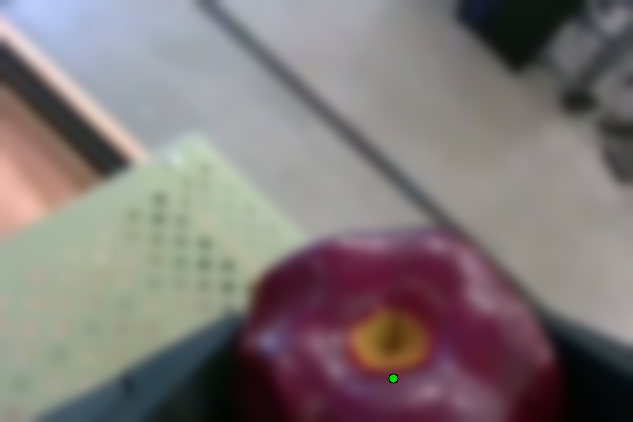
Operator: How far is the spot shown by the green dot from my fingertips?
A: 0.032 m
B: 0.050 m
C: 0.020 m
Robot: A
